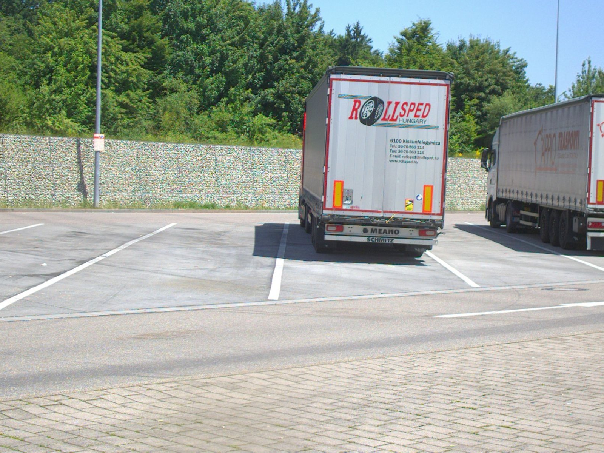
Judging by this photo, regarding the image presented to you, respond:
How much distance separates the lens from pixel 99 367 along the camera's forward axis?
11.0 m

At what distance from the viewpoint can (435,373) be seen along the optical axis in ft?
33.3

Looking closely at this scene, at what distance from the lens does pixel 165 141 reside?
168ft

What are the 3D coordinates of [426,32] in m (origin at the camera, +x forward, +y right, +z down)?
(69.67, 6.73, -10.37)

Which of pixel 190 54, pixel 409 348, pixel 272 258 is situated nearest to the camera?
pixel 409 348

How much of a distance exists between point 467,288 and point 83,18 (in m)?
33.5

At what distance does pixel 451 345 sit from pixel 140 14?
147 ft

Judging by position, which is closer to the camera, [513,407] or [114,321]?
[513,407]

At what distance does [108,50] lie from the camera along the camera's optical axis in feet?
169

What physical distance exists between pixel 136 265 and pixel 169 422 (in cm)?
1612

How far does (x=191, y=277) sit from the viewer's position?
22049 millimetres

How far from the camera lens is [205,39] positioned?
188 feet

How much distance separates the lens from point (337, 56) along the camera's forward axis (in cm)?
6139

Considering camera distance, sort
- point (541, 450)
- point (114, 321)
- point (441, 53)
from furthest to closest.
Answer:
1. point (441, 53)
2. point (114, 321)
3. point (541, 450)

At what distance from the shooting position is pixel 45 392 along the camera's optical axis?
9553mm

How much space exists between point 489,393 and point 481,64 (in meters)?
62.6

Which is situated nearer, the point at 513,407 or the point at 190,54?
the point at 513,407

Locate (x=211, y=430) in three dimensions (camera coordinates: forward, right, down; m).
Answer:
(7.70, -0.54, 1.21)

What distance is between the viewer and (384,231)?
26.9m

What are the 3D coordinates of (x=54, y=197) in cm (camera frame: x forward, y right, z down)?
(4695, -897, -102)

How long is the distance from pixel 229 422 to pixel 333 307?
995 cm

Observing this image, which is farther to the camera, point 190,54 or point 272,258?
point 190,54

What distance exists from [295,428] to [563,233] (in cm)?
2965
